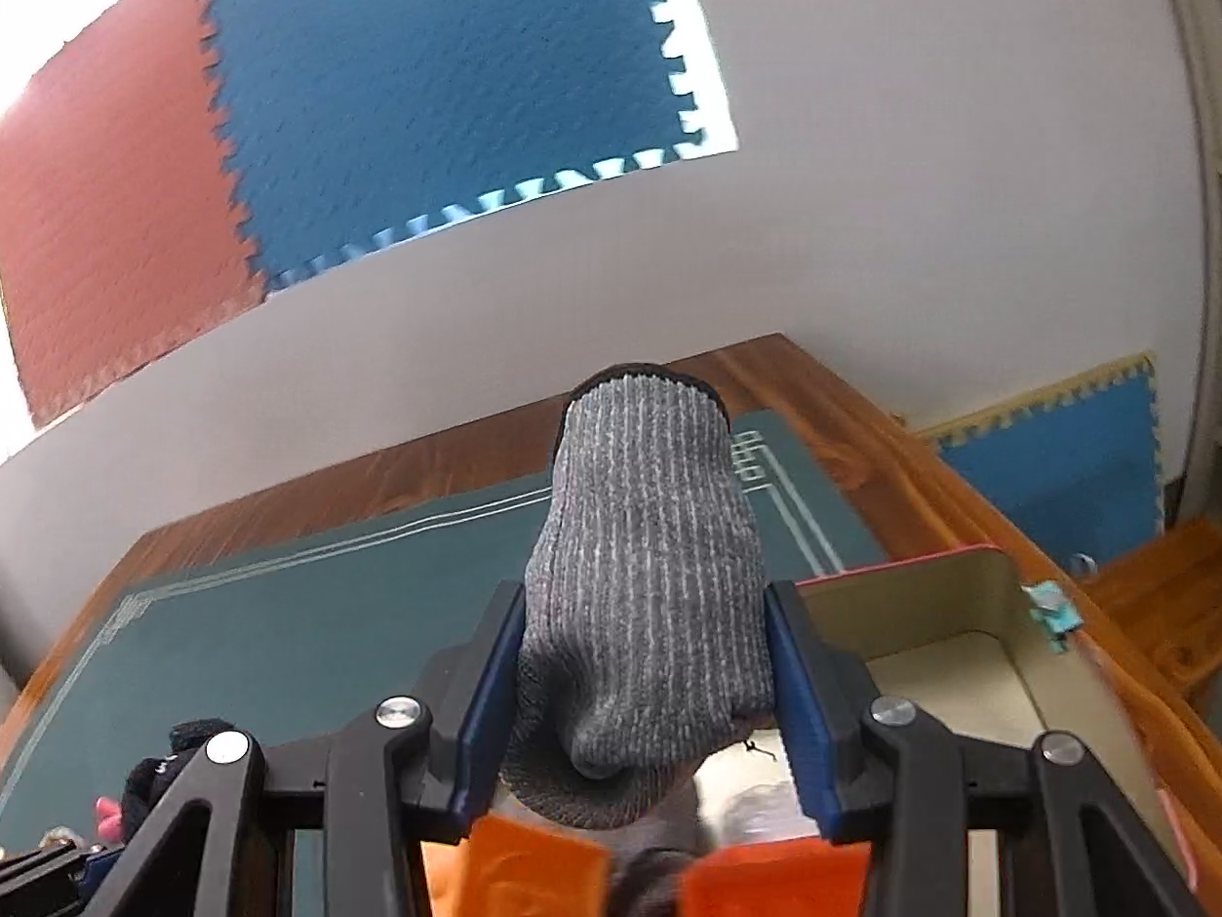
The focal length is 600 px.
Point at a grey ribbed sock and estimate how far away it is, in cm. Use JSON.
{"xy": [642, 652], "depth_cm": 9.0}
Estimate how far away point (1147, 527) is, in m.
0.83
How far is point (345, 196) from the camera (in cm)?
59.8
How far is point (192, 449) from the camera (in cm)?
66.4
